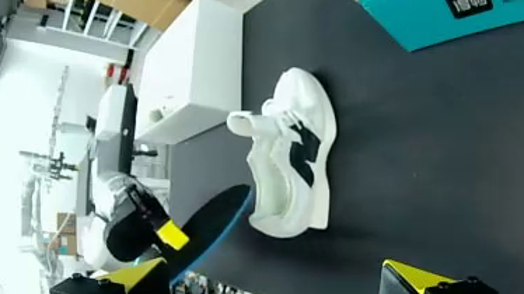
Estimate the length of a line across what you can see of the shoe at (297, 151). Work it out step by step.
Real size ≈ 14.4 cm
Edges: (248, 162), (334, 143)
Size in the image = √((334 - 248)² + (162 - 143)²) = 88 px
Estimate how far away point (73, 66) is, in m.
4.11
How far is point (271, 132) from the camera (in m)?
0.43
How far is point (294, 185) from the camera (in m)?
0.43
